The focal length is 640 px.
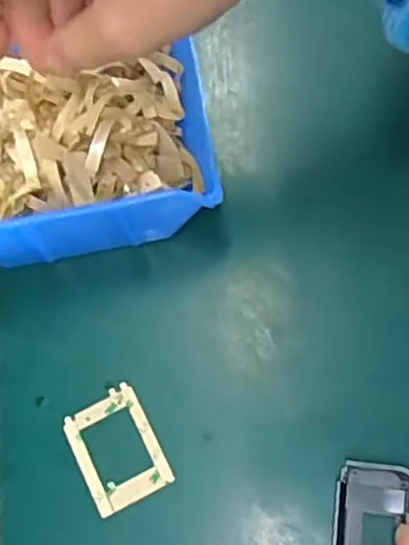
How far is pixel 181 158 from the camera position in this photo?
0.335 meters

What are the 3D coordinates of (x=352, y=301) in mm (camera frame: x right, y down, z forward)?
(79, 15, 336)

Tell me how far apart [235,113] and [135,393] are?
167 millimetres

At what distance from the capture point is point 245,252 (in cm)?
34.9

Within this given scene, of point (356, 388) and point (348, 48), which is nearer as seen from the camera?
point (356, 388)

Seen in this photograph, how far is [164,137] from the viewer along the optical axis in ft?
1.075

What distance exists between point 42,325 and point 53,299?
0.015 metres

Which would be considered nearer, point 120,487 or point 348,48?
point 120,487

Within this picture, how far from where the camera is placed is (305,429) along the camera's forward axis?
0.316 metres

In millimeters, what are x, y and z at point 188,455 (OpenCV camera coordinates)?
(-8, 91, 316)

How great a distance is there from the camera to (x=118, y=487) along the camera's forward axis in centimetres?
31.4

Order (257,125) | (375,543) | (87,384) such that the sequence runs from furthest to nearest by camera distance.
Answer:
(257,125), (87,384), (375,543)

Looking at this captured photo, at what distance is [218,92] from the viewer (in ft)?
1.235

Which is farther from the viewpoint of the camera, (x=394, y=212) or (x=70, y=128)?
(x=394, y=212)

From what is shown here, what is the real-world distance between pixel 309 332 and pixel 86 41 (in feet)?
0.578

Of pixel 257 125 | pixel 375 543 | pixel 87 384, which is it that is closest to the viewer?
pixel 375 543

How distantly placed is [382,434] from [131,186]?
0.574 feet

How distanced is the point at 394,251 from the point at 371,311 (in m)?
0.036

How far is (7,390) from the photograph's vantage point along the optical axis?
1.097 feet

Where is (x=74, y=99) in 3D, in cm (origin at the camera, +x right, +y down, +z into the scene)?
(-6.3, -8.4, 32.0)

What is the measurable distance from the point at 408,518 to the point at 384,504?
0.013m

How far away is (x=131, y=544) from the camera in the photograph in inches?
12.09

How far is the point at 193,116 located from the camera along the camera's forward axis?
0.336m
